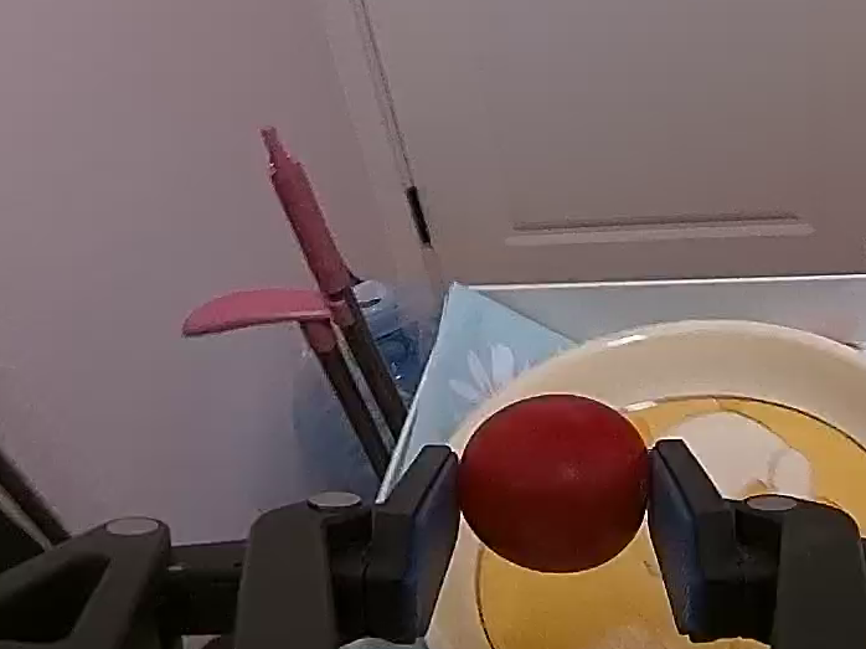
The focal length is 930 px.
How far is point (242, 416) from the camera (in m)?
1.073
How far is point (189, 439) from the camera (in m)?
0.962
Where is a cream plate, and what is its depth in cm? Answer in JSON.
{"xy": [737, 362], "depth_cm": 38.3}
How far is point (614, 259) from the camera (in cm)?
151.0
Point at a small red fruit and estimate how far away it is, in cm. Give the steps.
Pixel: (557, 469)
Edge pixels: (553, 395), (553, 572)
Apparent size = 572 - 395 = 177 px
Actual size ≈ 2.9 cm
Depth = focal length · actual size / apparent size = 930 · 2.9 / 177 = 15.2 cm
